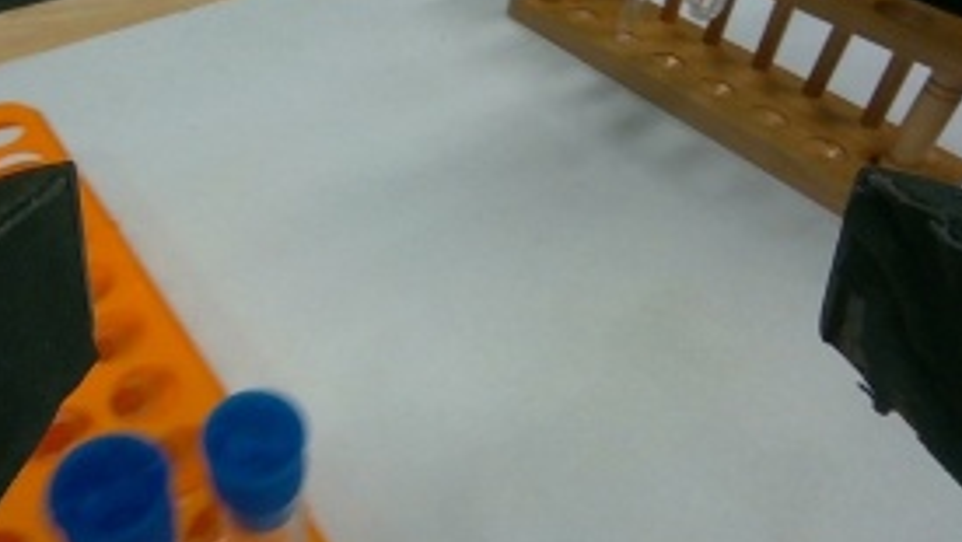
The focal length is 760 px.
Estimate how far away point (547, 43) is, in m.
0.442
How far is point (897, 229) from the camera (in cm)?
7.4
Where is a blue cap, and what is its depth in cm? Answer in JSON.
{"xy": [253, 428], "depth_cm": 11.8}
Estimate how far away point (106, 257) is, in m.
0.232
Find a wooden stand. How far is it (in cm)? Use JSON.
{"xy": [767, 110], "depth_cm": 37.4}
